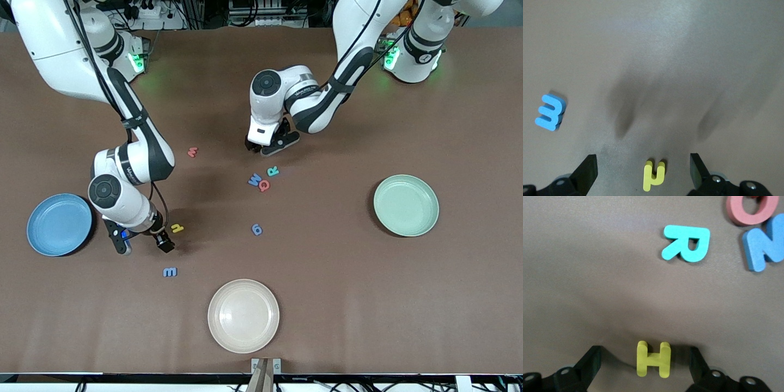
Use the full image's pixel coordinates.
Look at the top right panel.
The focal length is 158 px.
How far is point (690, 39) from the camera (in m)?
0.16
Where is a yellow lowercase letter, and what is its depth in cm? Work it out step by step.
Location: (653, 176)
Opposite edges: (643, 175), (664, 177)
Apparent size = √((664 - 643)² + (177 - 175)²) = 21 px
True size ≈ 2.3 cm
Depth = focal length × true size / apparent size = 158 × 2.3 / 21 = 17.3 cm
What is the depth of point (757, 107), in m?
0.16
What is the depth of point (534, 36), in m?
0.16
